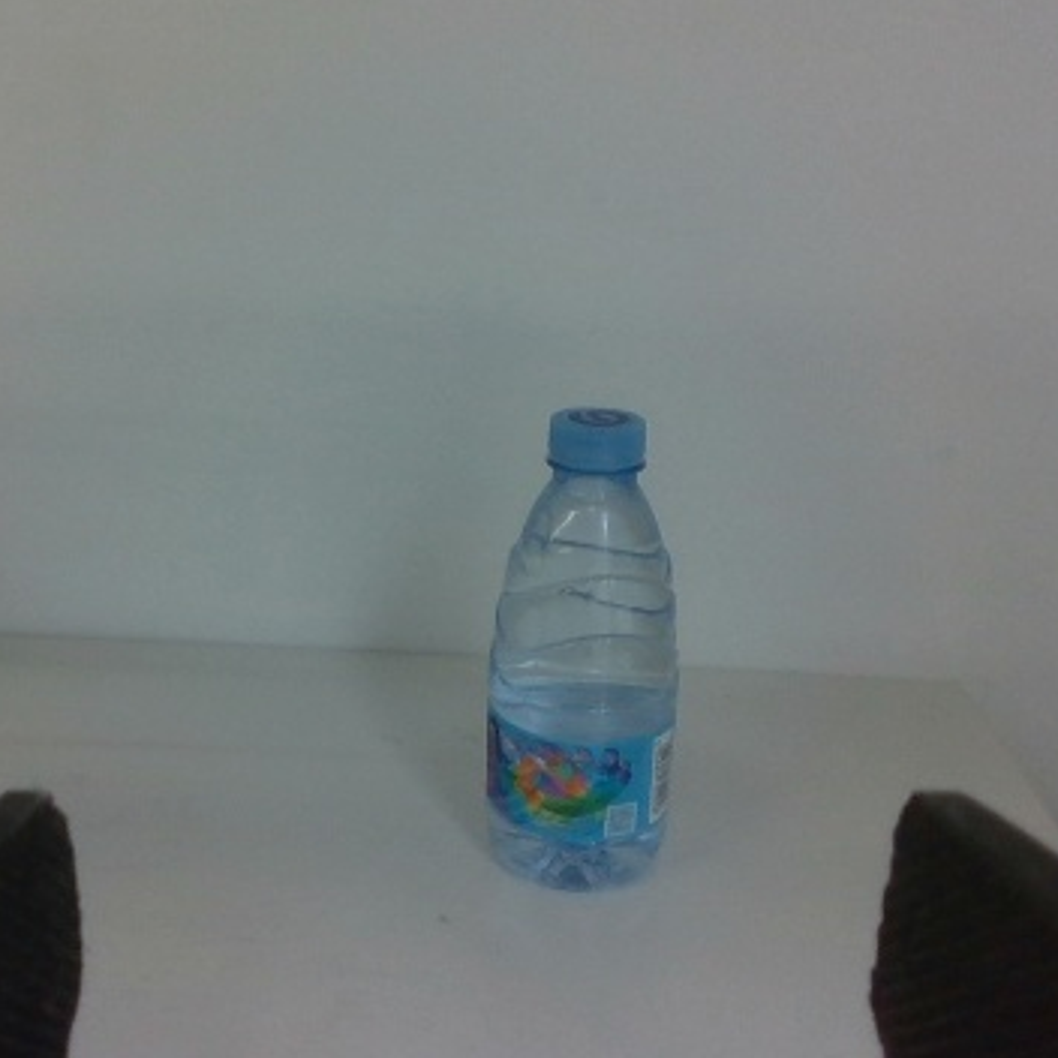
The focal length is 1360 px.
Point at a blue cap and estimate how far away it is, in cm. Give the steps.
Location: (593, 431)
Edges: (551, 441), (644, 441)
Apparent size = 644 - 551 = 93 px
Physical size ≈ 3.0 cm
Distance from the camera = focal length · physical size / apparent size = 1360 · 3.0 / 93 = 43.9 cm
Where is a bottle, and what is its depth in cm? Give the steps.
Location: (581, 716)
Edges: (573, 888), (597, 411)
Apparent size = √((597 - 573)² + (888 - 411)²) = 478 px
Physical size ≈ 16.9 cm
Distance from the camera = focal length · physical size / apparent size = 1360 · 16.9 / 478 = 48.1 cm
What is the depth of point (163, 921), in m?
0.463
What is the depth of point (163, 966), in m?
0.441
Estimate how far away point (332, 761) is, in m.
0.574
